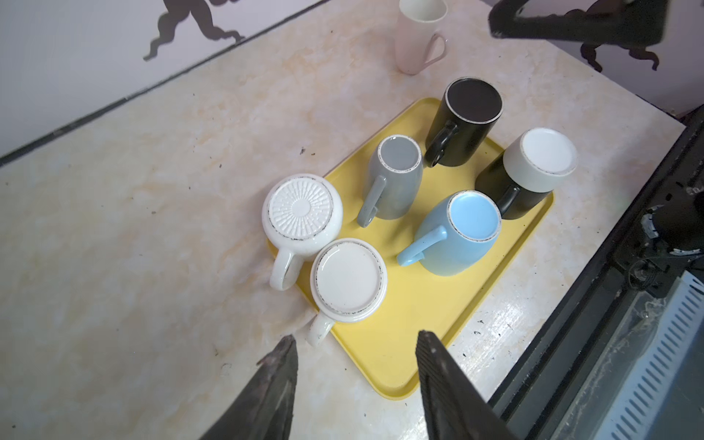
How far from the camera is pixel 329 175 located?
1.271 feet

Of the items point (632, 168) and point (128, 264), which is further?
point (632, 168)

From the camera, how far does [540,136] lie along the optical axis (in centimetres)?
30.5

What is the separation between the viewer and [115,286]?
12.98 inches

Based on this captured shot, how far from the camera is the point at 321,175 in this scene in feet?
1.314

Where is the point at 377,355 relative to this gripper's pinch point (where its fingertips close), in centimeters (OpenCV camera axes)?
(2.7, 11.5, 20.6)

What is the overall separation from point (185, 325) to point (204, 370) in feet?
0.192

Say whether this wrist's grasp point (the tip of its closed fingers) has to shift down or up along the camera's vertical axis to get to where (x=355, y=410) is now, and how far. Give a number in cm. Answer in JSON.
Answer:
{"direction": "down", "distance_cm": 16.5}

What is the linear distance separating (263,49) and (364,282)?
503 millimetres

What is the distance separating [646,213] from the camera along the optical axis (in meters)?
0.372

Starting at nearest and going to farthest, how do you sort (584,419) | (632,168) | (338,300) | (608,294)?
(338,300), (584,419), (608,294), (632,168)

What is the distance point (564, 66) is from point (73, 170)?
0.921 meters

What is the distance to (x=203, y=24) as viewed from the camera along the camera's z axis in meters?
0.490

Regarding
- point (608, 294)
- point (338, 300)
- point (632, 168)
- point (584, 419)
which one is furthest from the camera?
point (632, 168)

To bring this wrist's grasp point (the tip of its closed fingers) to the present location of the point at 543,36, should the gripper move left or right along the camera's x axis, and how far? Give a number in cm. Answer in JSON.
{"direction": "right", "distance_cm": 11.2}

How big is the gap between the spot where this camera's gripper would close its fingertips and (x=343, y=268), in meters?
0.168

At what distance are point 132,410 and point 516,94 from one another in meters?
0.734

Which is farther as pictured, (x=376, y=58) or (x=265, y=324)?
(x=376, y=58)

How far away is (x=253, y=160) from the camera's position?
40.9cm

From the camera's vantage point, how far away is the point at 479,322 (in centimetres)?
32.0

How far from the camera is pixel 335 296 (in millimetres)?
252

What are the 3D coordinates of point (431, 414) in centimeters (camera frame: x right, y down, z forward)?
(2.7, 6.8, 8.7)

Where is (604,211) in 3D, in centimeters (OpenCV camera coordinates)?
(38.9, 0.1, 38.2)

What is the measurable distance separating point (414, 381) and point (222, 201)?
13.86 inches

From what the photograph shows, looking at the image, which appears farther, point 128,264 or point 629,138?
point 629,138

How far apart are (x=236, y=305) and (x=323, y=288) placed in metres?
0.148

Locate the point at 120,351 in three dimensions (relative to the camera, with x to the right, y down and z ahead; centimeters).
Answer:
(-28.8, 16.2, 30.1)
